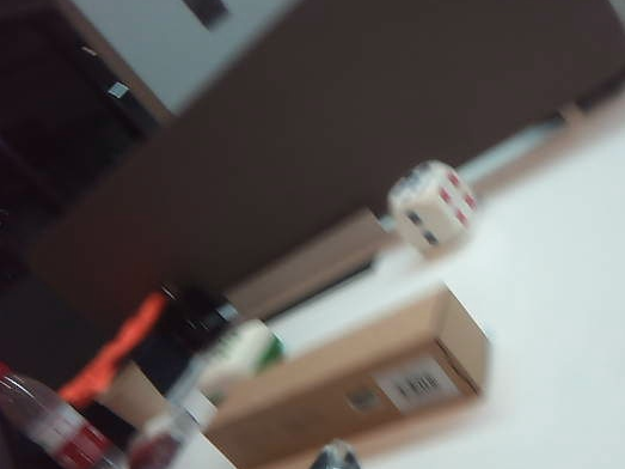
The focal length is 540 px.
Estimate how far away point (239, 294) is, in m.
1.003
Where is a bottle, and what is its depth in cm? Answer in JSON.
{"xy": [68, 457], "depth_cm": 76.9}
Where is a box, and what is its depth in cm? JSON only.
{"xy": [414, 361], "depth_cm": 43.0}
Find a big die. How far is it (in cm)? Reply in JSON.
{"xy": [433, 206], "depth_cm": 64.5}
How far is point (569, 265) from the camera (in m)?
0.484
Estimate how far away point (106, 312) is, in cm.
118.4
